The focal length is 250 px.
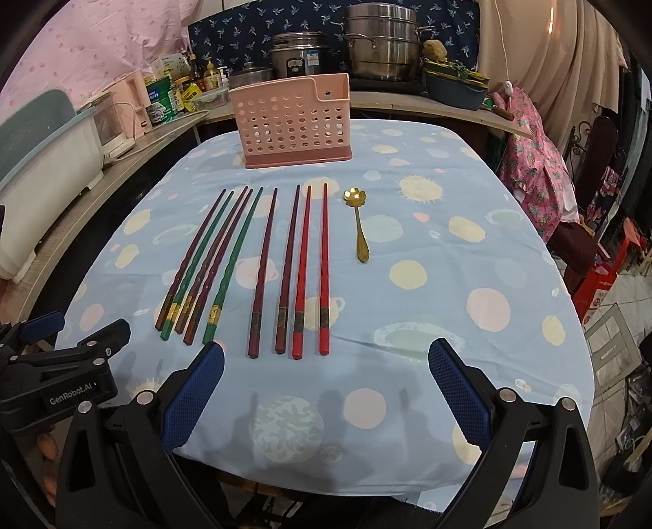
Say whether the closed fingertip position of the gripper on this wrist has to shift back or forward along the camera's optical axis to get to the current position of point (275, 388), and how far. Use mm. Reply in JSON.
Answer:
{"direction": "forward", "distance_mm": 40}

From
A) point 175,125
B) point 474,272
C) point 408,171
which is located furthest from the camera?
point 175,125

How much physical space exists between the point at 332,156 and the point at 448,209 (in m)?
0.21

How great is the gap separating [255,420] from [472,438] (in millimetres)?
144

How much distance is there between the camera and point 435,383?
0.16m

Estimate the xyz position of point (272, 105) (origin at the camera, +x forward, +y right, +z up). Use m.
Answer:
(0.313, -0.084, 0.254)

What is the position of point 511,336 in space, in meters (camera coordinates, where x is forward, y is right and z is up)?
(0.175, 0.162, -0.056)

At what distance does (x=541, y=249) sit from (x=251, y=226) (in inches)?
14.56

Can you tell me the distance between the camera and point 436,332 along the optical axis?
0.618 ft

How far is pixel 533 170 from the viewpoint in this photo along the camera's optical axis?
24.50 inches

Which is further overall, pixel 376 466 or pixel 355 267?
pixel 355 267

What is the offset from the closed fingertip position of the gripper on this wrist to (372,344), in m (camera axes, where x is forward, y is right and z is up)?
(0.059, 0.033, -0.018)

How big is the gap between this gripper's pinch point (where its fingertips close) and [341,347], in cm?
6.3

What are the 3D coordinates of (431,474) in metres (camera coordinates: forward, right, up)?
(0.118, 0.069, -0.135)

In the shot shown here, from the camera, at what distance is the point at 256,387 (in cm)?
17.0

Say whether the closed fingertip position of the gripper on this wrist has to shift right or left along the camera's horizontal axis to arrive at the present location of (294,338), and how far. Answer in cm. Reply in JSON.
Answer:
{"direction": "left", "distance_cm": 2.7}

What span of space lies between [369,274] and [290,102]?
0.929ft

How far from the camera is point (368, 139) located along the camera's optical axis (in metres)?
0.45

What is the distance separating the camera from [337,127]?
13.73 inches

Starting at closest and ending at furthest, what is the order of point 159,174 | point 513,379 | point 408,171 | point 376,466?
point 376,466 < point 513,379 < point 408,171 < point 159,174

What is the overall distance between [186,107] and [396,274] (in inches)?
45.75

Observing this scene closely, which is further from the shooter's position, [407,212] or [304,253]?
[407,212]

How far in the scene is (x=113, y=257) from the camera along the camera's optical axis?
28.4cm

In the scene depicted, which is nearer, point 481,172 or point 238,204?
point 238,204

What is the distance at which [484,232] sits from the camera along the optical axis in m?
0.26

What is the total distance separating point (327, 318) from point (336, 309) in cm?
1.2

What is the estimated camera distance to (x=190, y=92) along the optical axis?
30.46 inches
